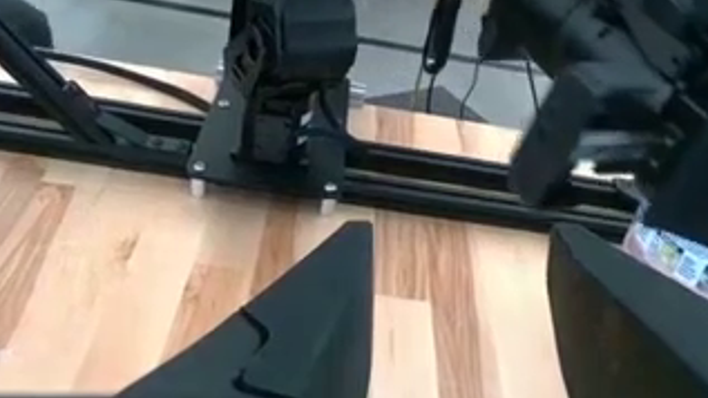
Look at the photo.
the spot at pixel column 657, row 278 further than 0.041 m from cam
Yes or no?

Yes.

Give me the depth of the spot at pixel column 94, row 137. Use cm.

That's 59.3 cm.

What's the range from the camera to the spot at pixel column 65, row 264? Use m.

I'd estimate 0.511 m.

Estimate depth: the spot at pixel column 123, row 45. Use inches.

98.6 in from the camera.

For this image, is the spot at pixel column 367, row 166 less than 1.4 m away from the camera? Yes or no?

Yes.

